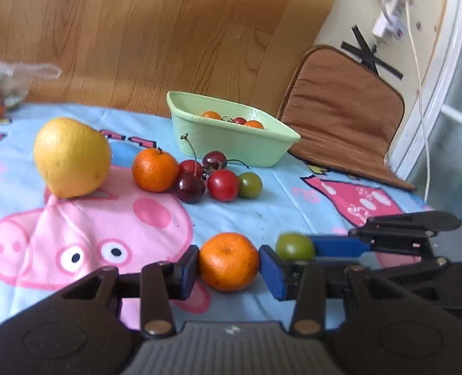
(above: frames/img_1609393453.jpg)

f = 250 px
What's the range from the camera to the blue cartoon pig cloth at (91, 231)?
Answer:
156 millimeters.
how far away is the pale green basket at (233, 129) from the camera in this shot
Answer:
280 millimeters.
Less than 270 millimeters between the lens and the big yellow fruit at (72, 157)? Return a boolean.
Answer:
True
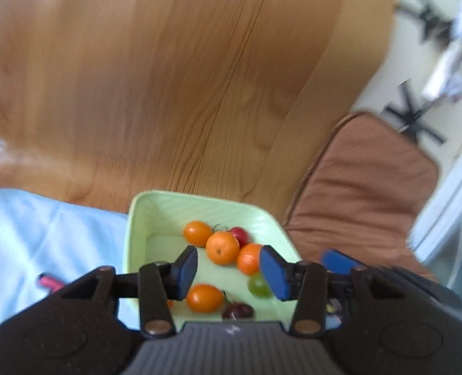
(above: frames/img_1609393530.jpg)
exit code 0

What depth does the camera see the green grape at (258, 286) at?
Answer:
247 millimeters.
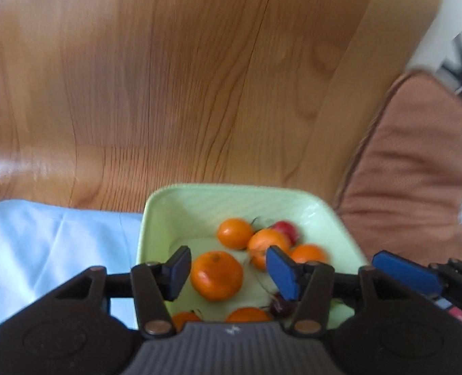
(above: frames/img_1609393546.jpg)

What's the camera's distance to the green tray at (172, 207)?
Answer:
224 millimeters.
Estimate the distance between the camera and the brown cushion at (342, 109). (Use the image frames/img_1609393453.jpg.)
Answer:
525 millimeters.
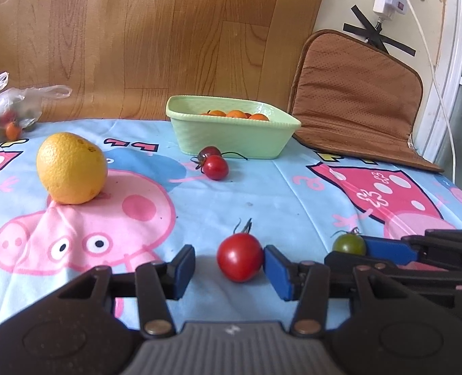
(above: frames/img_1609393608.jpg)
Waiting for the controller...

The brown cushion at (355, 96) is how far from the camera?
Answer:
486 millimeters.
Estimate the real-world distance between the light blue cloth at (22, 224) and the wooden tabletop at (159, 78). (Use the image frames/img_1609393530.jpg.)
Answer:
232 millimeters.
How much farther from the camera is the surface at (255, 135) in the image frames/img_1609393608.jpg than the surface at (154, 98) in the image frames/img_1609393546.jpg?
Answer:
71 millimeters.
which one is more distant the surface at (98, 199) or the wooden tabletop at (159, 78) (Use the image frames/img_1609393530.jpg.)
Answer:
The surface at (98, 199).
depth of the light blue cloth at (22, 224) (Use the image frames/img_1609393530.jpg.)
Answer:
215 millimeters.
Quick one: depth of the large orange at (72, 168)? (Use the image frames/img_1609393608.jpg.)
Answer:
165 millimeters.
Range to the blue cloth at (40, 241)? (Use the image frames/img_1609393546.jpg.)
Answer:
191 millimeters.
